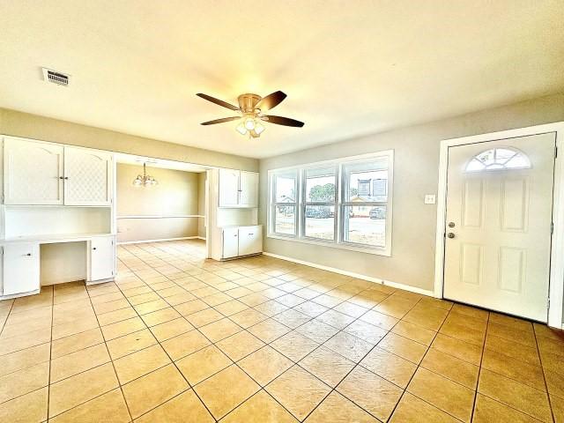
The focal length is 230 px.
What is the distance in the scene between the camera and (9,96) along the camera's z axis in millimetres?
2688

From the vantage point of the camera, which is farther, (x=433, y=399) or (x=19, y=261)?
(x=19, y=261)

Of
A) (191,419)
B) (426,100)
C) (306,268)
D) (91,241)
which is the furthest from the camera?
(306,268)

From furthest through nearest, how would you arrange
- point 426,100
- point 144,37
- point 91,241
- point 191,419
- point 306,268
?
point 306,268
point 91,241
point 426,100
point 144,37
point 191,419

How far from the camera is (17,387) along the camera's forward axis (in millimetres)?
1576

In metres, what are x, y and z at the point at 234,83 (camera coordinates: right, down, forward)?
(-0.48, -1.30, 2.31)

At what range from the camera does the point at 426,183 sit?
3336 millimetres

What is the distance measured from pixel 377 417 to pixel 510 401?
97 cm

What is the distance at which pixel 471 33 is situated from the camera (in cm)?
164

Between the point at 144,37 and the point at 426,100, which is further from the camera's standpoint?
the point at 426,100

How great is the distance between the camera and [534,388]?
5.40 feet

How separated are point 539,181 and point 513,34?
1.81 m

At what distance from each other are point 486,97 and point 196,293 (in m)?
4.38

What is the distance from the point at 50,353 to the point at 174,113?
285 cm

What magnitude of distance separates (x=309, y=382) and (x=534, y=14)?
291 centimetres

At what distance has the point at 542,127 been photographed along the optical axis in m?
2.53

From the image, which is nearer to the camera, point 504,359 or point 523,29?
point 523,29

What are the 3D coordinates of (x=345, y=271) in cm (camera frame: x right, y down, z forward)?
(119, 113, 424)

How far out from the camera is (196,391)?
157 centimetres

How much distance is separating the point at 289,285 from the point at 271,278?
1.62ft

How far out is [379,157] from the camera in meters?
3.84

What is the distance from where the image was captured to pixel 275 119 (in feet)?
8.26

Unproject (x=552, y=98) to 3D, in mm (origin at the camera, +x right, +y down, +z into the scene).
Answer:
(2954, -1238, 2484)
